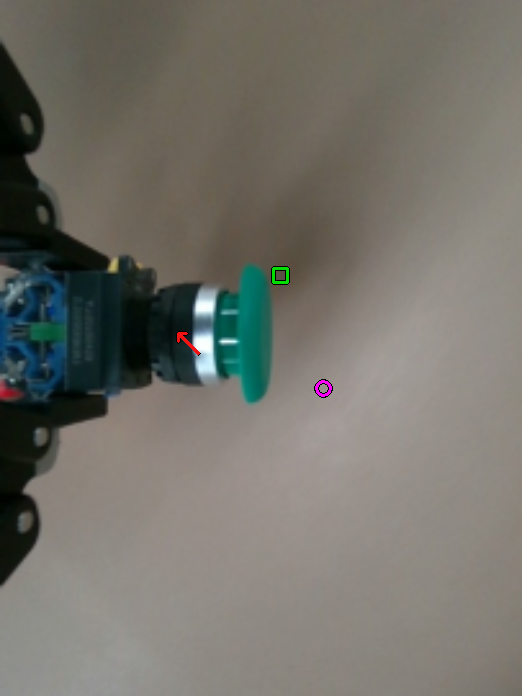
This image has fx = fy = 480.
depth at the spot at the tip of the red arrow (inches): 5.0
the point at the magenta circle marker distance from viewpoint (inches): 11.7
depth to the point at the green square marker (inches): 11.8
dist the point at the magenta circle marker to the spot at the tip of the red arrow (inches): 7.2
